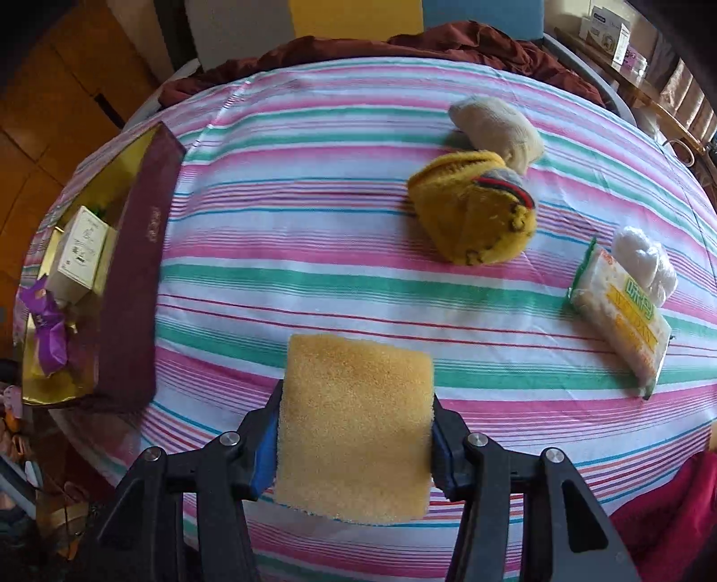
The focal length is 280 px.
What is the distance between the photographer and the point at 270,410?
0.092 metres

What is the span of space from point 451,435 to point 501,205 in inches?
4.48

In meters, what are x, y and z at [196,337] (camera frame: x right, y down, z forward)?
(-0.113, 0.019, 0.177)

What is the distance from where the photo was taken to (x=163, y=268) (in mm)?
204

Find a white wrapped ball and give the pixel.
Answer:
[645,264]

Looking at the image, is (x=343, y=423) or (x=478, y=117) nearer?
(x=343, y=423)

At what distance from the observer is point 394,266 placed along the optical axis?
0.568ft

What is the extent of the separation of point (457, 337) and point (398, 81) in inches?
12.06

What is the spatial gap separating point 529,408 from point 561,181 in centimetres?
20.1

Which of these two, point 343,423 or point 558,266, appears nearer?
point 343,423

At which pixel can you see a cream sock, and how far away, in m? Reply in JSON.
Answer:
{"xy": [498, 126], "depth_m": 0.151}

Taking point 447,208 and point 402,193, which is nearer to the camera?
point 447,208

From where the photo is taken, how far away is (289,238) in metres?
0.190

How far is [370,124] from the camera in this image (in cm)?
22.0

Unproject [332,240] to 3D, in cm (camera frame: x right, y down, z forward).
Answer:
(-1.4, -4.9, 18.5)

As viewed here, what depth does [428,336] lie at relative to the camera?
15.7 cm

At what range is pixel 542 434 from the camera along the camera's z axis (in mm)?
126

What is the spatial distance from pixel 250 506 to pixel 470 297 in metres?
0.198

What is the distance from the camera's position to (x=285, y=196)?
20.4 cm
